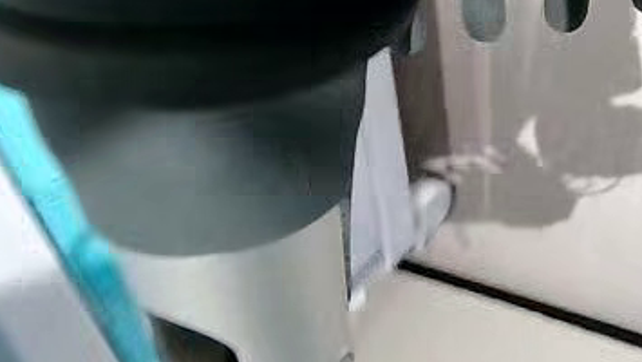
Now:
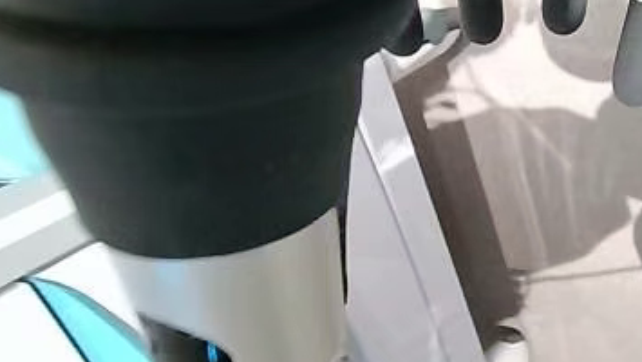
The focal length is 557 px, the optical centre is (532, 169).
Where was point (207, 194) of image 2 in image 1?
on the gripper
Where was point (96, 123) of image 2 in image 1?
on the gripper
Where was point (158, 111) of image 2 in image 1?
on the gripper
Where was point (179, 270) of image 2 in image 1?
on the gripper
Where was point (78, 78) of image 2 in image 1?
on the gripper
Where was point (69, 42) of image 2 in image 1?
on the gripper
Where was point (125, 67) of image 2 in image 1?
on the gripper
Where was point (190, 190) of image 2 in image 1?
on the gripper
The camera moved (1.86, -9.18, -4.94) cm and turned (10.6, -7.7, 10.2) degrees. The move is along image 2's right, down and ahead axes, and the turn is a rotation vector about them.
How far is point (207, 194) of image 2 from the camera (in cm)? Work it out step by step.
Match in image 1: it moves with the camera, so can't triangulate
Depth by eye ≈ 5.5 cm
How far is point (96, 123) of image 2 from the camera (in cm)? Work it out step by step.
Match in image 1: it moves with the camera, so can't triangulate
Depth by eye ≈ 4.9 cm
